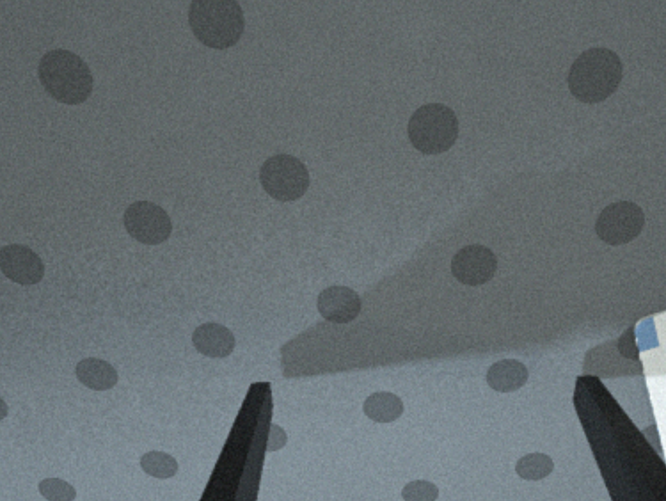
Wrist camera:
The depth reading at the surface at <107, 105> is 4.3 inches.
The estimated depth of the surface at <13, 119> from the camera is 4.4 inches.
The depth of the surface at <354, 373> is 5.2 inches.
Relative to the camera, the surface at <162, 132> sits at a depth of 4.4 inches.
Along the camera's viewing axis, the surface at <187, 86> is 4.2 inches out.
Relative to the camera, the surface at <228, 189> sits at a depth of 4.5 inches.
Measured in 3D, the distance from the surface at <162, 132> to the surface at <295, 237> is 1.2 inches.
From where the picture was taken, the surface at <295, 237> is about 4.7 inches away.
